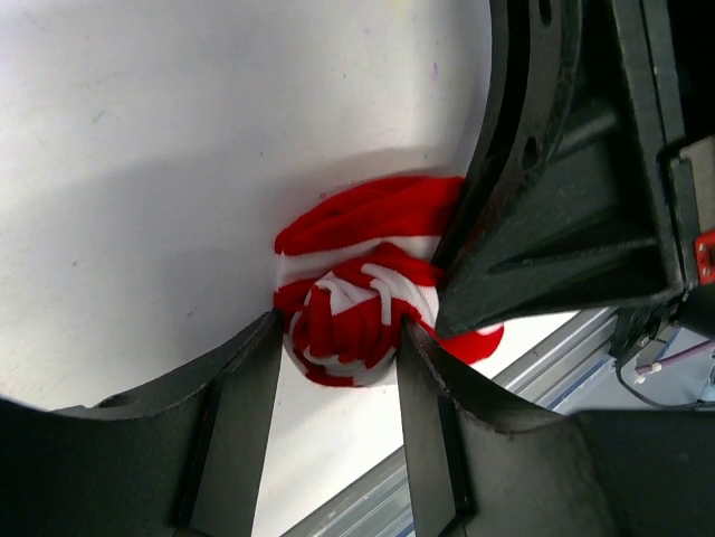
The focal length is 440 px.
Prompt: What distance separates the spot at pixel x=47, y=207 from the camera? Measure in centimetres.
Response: 10.2

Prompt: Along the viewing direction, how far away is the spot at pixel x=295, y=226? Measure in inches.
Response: 5.6

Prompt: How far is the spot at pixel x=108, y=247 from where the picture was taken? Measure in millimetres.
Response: 113

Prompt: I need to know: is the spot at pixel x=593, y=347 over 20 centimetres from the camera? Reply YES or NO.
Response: YES.

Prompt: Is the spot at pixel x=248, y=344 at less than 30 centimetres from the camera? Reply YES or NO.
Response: YES.

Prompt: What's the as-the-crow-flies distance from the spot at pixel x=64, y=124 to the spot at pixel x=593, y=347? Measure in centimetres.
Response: 36.7

